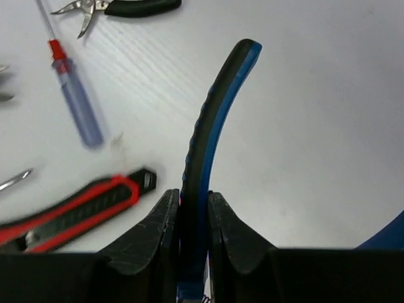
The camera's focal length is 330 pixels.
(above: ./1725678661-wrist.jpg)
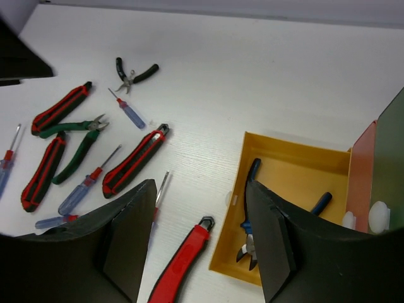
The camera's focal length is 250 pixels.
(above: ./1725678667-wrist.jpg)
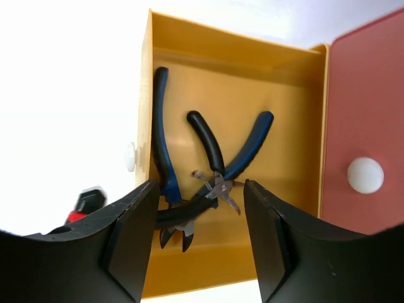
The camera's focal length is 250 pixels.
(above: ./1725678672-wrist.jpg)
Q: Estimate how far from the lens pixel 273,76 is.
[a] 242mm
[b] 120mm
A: [a] 242mm
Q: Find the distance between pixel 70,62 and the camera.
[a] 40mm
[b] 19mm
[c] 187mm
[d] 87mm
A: [c] 187mm
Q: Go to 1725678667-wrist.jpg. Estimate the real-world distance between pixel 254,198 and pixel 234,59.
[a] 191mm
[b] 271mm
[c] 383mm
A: [c] 383mm
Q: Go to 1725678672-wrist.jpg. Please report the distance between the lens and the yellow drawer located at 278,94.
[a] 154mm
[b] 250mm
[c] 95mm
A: [b] 250mm
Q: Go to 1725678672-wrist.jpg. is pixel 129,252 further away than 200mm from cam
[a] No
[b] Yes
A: [a] No
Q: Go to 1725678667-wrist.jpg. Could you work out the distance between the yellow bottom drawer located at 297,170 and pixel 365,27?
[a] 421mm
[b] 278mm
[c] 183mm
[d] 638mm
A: [b] 278mm
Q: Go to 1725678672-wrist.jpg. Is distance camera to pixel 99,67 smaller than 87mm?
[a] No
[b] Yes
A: [a] No
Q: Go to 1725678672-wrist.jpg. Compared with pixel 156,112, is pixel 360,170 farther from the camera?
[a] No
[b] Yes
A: [a] No
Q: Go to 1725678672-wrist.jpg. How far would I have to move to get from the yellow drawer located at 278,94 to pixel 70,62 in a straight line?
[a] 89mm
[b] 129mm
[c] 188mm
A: [c] 188mm
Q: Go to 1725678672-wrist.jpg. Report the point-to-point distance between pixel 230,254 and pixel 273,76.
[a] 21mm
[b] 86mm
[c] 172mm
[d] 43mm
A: [c] 172mm
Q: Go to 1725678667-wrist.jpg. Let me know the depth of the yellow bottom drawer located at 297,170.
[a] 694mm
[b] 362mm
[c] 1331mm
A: [b] 362mm
